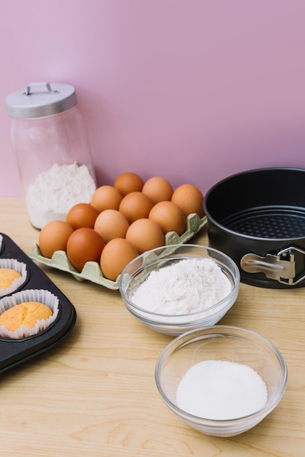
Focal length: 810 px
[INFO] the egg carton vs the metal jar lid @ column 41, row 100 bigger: The egg carton
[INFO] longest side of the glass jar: 8.0 inches
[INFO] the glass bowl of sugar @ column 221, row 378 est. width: 5.5 inches
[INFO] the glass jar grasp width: 4.3 inches
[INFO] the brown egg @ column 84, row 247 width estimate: 1.8 inches
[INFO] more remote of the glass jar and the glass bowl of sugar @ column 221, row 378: The glass jar
